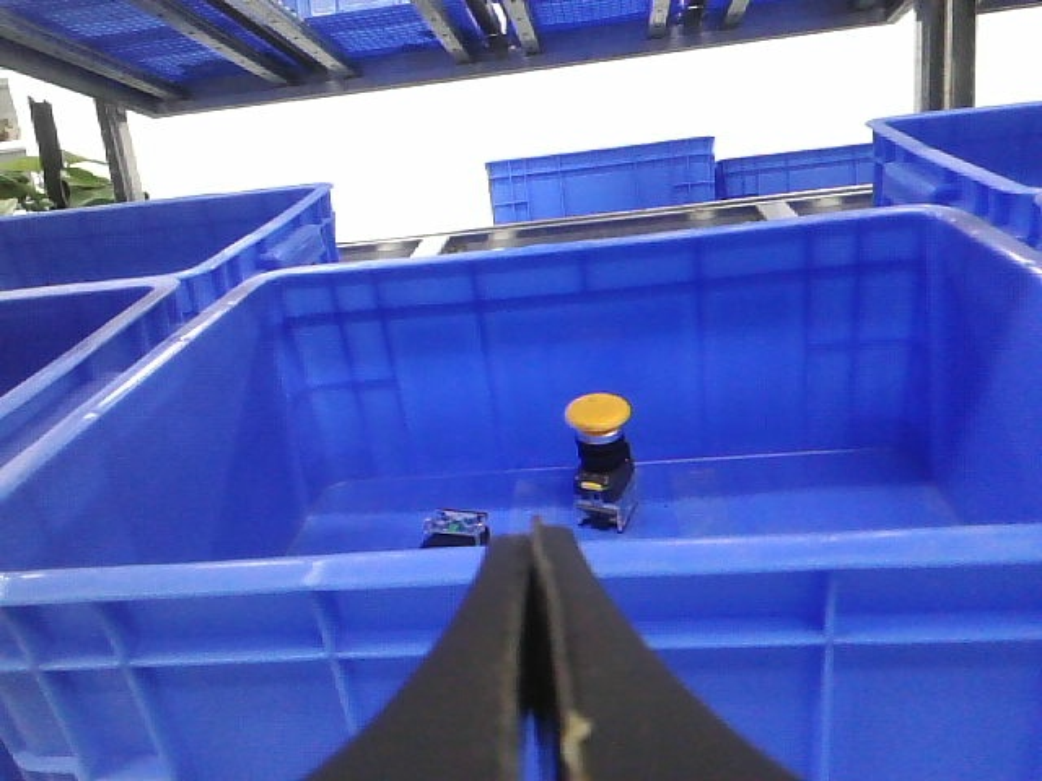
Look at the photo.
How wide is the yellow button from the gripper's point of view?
0.038 m.

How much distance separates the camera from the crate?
0.227 m.

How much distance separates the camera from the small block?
0.469 m.

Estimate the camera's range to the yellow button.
0.466 m.

